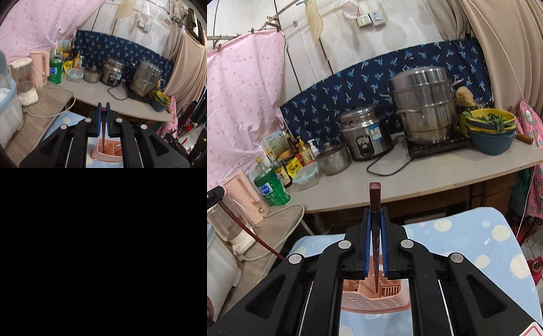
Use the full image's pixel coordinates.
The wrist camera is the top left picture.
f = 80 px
Can the hand, opened 0.07 meters, get around the small lidded pot near [92, 75]? Return a boolean. false
Estimate depth: the counter near [129, 103]. Give it in meters. Number only. 0.650
